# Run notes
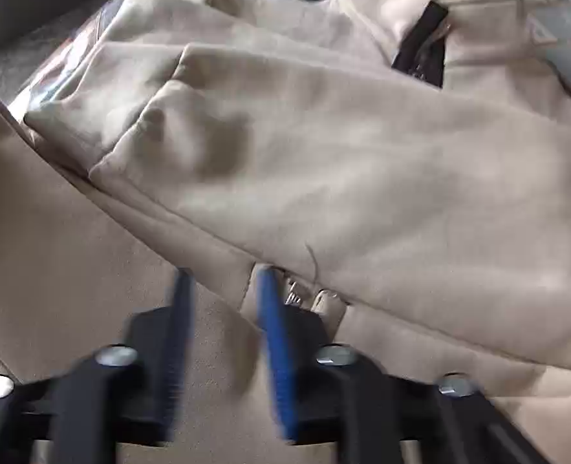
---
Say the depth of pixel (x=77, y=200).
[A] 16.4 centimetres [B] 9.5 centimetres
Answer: A
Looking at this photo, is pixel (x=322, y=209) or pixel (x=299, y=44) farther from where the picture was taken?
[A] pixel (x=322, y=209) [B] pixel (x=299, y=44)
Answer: B
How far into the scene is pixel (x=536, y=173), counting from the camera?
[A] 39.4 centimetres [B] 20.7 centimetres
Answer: B
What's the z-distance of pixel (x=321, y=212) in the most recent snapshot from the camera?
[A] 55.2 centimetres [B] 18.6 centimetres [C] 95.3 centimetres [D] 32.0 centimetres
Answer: B
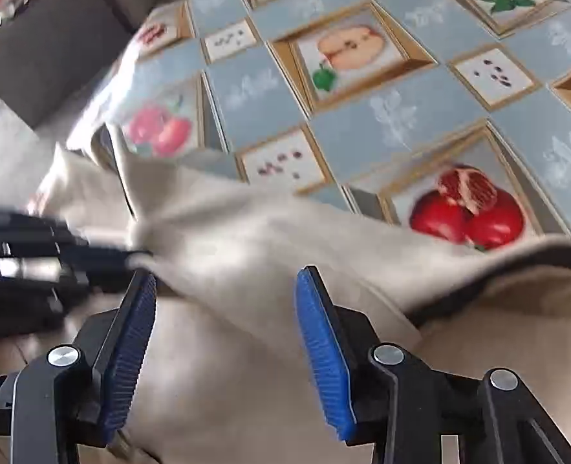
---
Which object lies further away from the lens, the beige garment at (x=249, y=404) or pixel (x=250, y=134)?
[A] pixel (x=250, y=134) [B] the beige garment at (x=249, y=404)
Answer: A
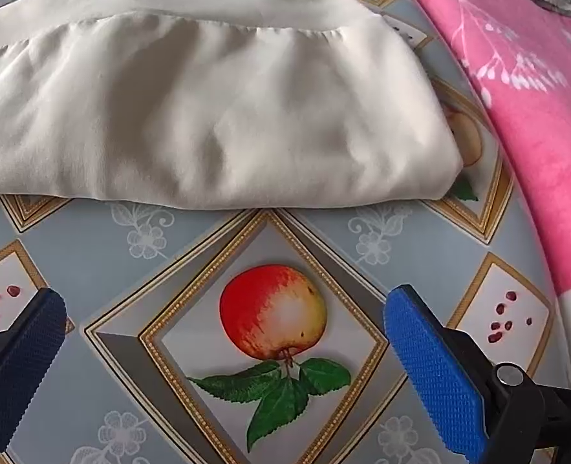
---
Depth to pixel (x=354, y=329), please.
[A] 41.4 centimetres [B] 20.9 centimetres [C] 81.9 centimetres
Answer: B
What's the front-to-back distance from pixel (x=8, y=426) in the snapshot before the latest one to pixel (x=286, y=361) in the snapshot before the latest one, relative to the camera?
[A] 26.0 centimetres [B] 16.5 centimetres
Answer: B
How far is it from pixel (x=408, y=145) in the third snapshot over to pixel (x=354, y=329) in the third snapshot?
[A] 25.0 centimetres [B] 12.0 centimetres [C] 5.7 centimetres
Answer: B
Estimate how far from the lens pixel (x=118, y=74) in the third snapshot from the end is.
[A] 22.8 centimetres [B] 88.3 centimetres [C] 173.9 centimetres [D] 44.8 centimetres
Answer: A
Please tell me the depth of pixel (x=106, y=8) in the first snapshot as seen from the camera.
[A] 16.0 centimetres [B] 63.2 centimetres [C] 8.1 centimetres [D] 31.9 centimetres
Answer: D
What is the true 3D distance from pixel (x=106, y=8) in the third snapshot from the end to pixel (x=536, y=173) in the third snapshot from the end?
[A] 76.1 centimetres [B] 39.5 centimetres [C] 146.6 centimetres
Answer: B
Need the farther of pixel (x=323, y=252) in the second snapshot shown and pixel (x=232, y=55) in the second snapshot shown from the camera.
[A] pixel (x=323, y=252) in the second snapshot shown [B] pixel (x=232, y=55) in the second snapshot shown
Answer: B
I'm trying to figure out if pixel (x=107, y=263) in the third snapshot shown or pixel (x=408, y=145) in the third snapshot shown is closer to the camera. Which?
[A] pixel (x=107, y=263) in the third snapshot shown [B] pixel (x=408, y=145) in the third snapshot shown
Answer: A
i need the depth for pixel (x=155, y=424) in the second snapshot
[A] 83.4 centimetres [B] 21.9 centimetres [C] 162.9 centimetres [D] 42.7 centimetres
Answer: B
